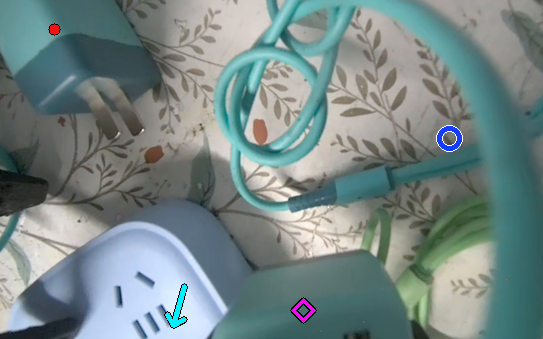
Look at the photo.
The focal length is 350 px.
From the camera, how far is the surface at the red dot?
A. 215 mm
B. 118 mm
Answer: B.
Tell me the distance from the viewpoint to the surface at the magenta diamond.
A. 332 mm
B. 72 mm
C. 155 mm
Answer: B.
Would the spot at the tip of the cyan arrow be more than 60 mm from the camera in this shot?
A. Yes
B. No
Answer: A.
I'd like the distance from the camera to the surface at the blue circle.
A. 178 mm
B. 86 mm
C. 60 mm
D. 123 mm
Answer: D.
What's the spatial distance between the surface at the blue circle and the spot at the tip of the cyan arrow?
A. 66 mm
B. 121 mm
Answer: B.
